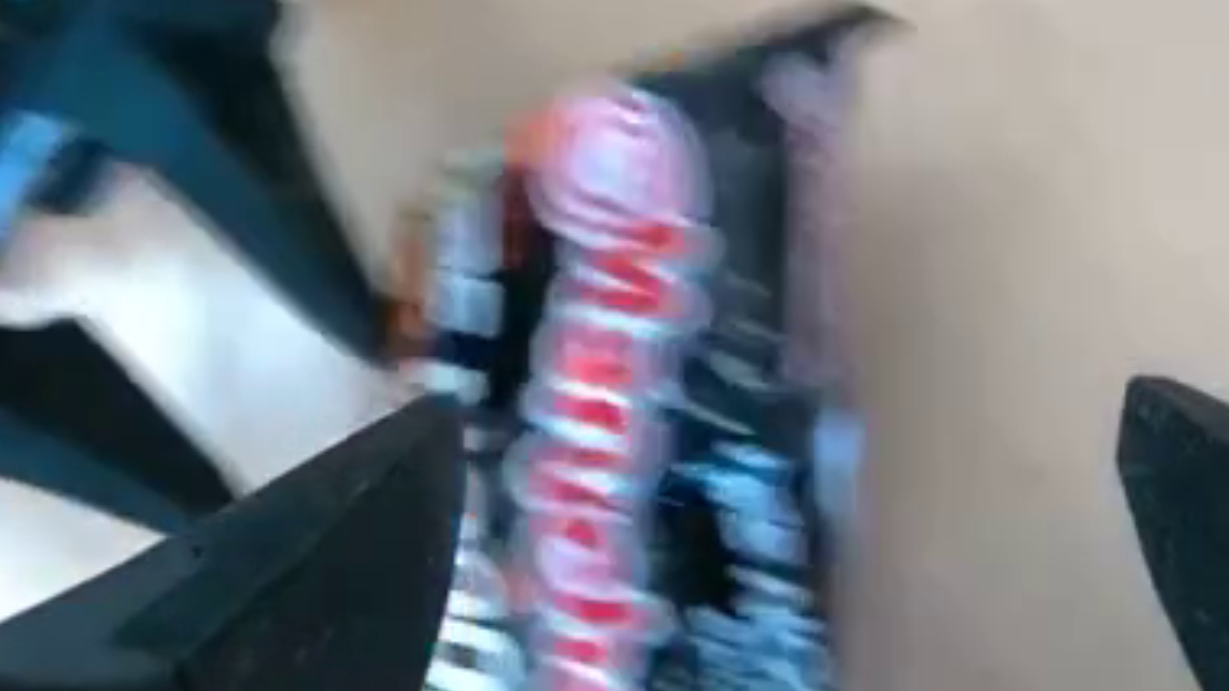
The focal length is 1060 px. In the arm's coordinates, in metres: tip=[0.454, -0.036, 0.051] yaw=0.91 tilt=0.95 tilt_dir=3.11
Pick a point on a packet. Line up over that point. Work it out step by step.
Packet: at (614, 316)
Where the gripper would land: (985, 498)
Offset right in the image ≈ -0.031 m
Offset up in the image ≈ 0.022 m
Image right, in the arm's axes = (cos(yaw), sin(yaw)) = (cos(0.91), sin(0.91)) = (0.614, 0.790)
Image up, in the arm's axes = (-sin(yaw), cos(yaw)) = (-0.790, 0.614)
Move = offset right × image right + offset up × image up = -0.031 × (0.614, 0.790) + 0.022 × (-0.790, 0.614) = (-0.036, -0.011) m
Goal = tip + move = (0.454, -0.036) + (-0.036, -0.011) = (0.418, -0.047) m
Distance to move = √((-0.036)² + (-0.011)²) = 0.038 m
Lined up to begin with (within 0.02 m)? 0.038 ≥ 0.02, so no
